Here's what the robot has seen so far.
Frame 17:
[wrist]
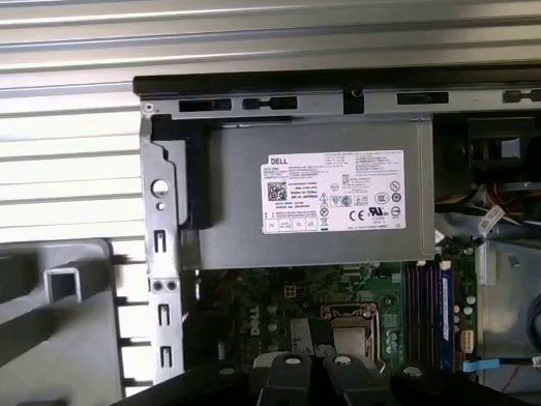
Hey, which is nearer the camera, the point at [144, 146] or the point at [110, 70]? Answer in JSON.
{"answer": "point at [144, 146]"}
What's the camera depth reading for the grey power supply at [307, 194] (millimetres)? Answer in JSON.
{"answer_mm": 223}
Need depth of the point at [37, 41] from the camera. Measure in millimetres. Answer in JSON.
{"answer_mm": 380}
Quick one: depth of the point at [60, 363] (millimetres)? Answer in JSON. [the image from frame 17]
{"answer_mm": 377}
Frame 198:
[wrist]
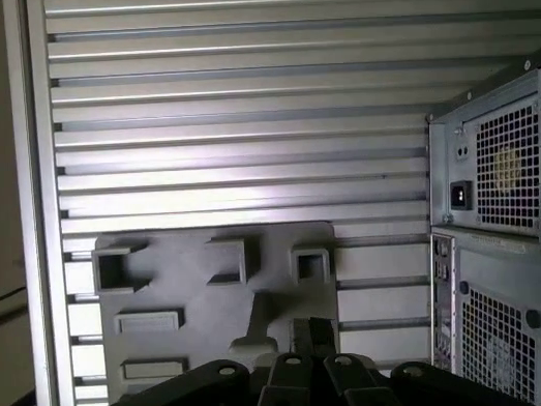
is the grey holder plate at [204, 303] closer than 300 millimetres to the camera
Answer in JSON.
{"answer": false}
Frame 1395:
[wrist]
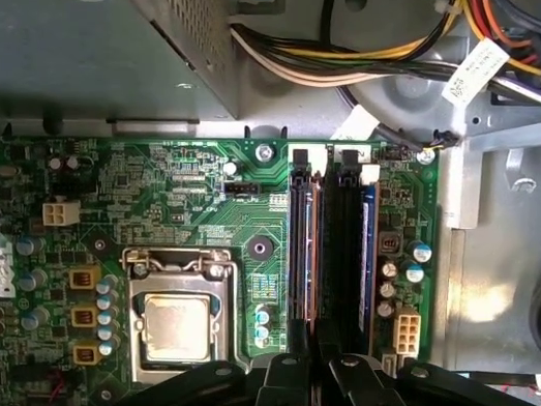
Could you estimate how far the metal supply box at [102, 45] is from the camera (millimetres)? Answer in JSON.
{"answer_mm": 82}
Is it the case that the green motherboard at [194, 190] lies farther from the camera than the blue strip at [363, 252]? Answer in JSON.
{"answer": true}
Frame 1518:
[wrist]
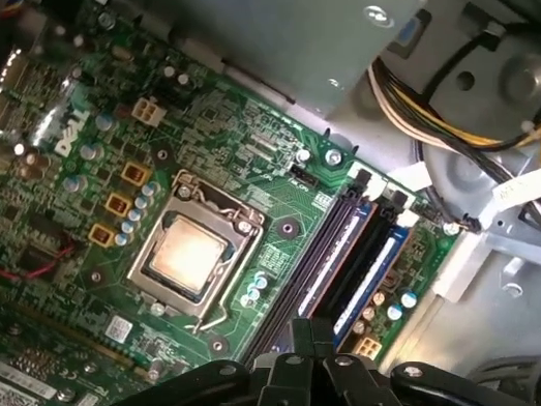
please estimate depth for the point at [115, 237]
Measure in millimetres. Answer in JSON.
{"answer_mm": 209}
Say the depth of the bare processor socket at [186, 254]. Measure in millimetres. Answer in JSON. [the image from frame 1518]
{"answer_mm": 211}
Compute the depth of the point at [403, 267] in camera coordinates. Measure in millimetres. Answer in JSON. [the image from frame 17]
{"answer_mm": 363}
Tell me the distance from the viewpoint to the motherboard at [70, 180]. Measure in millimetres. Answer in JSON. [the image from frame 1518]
{"answer_mm": 205}
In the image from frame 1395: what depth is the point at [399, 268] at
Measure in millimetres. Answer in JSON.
{"answer_mm": 181}
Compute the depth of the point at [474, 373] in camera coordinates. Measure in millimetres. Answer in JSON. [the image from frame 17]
{"answer_mm": 362}
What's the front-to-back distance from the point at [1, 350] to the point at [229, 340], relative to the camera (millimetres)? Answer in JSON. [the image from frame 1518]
{"answer_mm": 40}
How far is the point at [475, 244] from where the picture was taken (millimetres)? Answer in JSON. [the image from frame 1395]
{"answer_mm": 201}
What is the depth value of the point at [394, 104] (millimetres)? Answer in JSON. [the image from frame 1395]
{"answer_mm": 192}
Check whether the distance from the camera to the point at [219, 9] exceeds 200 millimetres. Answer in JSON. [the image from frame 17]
{"answer": true}
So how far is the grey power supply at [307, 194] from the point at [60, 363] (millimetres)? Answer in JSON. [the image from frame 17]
{"answer_mm": 308}
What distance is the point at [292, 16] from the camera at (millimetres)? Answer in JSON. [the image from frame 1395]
{"answer_mm": 189}
